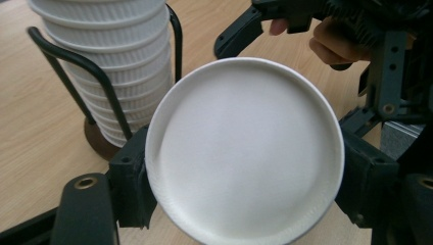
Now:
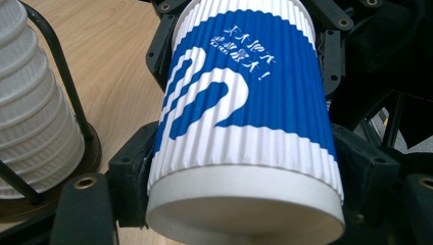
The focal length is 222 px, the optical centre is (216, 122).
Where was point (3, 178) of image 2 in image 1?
[119, 123]
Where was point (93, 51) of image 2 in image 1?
[191, 33]
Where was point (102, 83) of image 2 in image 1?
[193, 63]
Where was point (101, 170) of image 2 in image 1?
hidden
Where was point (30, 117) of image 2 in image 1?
[148, 84]
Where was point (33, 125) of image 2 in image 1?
[148, 90]
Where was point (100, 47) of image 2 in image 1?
[197, 31]
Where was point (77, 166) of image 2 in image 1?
hidden
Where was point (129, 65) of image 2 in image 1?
hidden
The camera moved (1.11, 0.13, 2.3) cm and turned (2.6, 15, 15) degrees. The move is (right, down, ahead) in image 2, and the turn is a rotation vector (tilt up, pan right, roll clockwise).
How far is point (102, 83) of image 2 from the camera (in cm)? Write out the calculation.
Match in image 1: (193, 63)
Lens distortion: small
Corrected for the turn = (193, 63) rotated by (-2.6, -15, -15) degrees = (118, 86)
Parallax in x = 118 − 102 = 16 px
Pixels from centre = 118 − 216 = -98 px
Depth = (focal length × move right − pixels from centre × move ahead) ÷ parallax = (222 × 1.11 − (-98) × 2.3) ÷ 16 = (246.42 − (-225.4)) ÷ 16 = 471.82 ÷ 16 = 29.5 cm
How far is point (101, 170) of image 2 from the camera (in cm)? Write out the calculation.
Match in image 1: hidden, so can't triangulate
Estimated depth ≈ 20.7 cm
